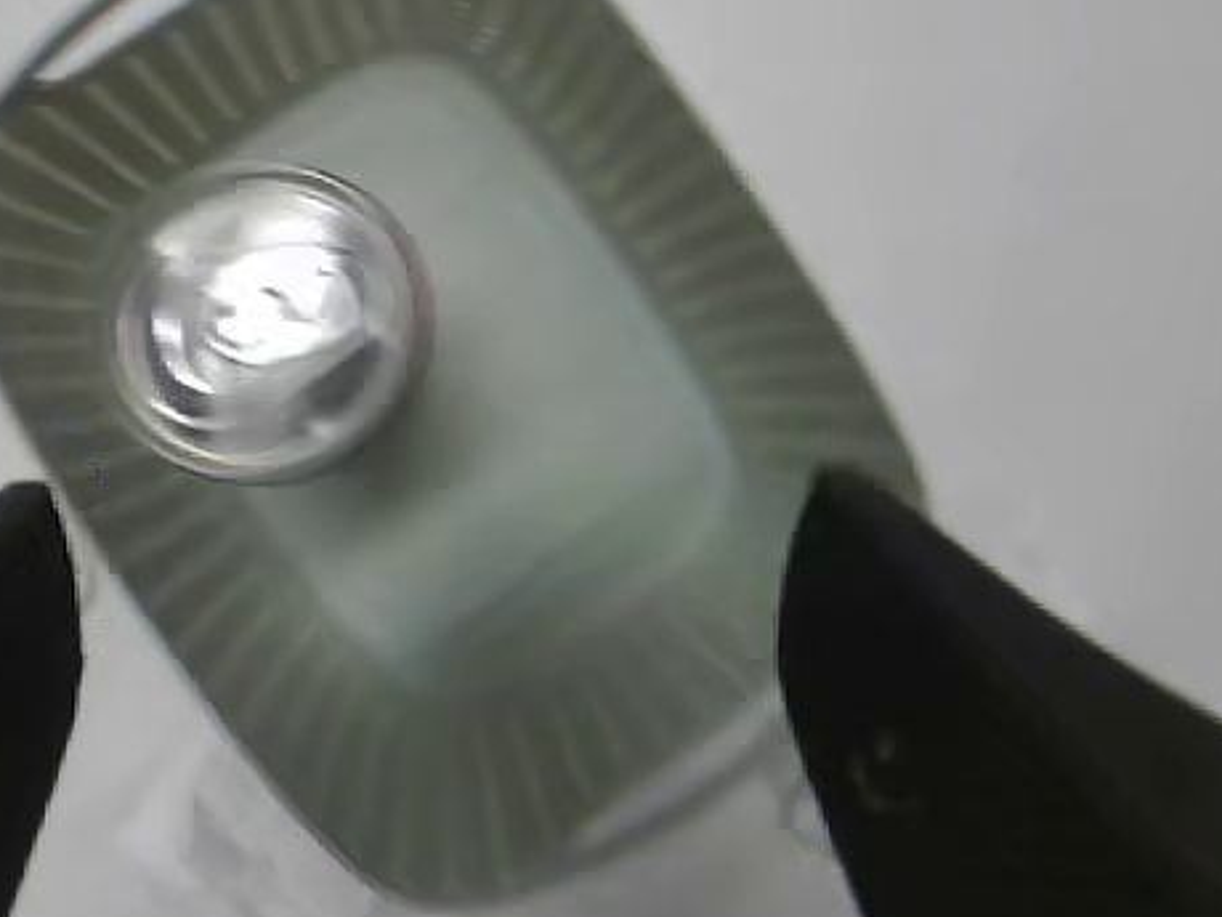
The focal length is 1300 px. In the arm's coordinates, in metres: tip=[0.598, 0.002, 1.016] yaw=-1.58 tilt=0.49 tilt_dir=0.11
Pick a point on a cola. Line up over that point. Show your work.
Cola: at (264, 317)
Going straight down, the gripper lands at: (479, 461)
Offset right in the picture ≈ -0.034 m
Offset up in the picture ≈ 0.032 m
Picture right, in the arm's axes = (cos(yaw), sin(yaw)) = (cos(-1.58), sin(-1.58)) = (-0.009, -1.000)
Picture up, in the arm's axes = (-sin(yaw), cos(yaw)) = (1.000, -0.009)
Move = offset right × picture right + offset up × picture up = -0.034 × (-0.009, -1.000) + 0.032 × (1.000, -0.009) = (0.032, 0.034) m
Goal = tip + move = (0.598, 0.002) + (0.032, 0.034) = (0.630, 0.036) m
Distance to move = √(0.032² + 0.034²) = 0.047 m
Lined up to begin with (within 0.02 m)? 0.047 ≥ 0.02, so no
